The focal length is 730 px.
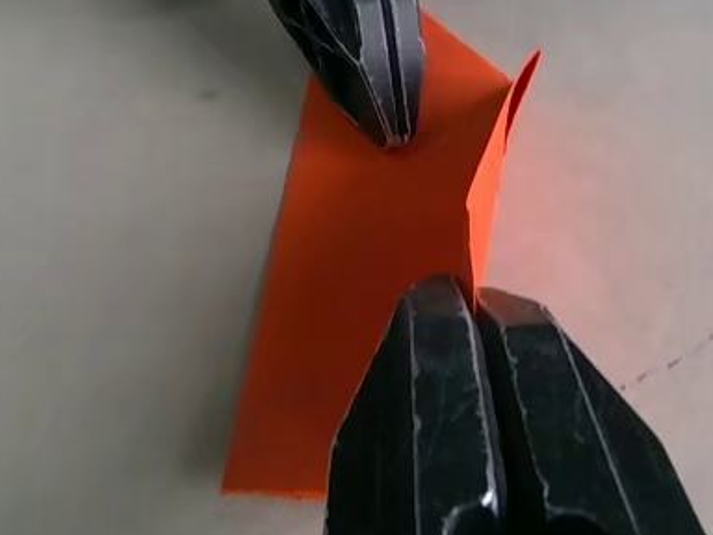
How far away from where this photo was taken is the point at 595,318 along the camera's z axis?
5.25 inches

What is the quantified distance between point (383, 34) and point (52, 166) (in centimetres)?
7.0

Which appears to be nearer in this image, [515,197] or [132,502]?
[132,502]

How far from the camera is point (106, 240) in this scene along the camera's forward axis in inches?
5.41

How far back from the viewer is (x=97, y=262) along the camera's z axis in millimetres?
135

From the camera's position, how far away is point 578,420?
2.62 inches

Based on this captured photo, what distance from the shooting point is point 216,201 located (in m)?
0.143

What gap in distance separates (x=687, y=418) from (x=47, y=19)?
15.6 centimetres

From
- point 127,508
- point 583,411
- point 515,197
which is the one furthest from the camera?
point 515,197

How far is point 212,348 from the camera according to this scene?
0.422ft

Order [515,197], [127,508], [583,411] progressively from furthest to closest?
[515,197], [127,508], [583,411]

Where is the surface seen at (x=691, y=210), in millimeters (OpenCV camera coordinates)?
(70, -12, 145)

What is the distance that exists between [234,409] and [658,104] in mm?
113

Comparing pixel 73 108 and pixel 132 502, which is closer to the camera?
pixel 132 502

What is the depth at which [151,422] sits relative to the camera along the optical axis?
12.1 cm

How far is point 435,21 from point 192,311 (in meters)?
0.089

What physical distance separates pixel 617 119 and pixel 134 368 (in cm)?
11.1

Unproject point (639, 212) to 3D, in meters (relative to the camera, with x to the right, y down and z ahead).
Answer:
(0.058, -0.011, 0.145)

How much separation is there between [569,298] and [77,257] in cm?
9.1

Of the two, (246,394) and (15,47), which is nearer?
(246,394)

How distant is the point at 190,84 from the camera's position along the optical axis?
157mm

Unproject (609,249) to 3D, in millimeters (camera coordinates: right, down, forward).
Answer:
(50, -3, 141)

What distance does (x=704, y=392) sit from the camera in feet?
0.415
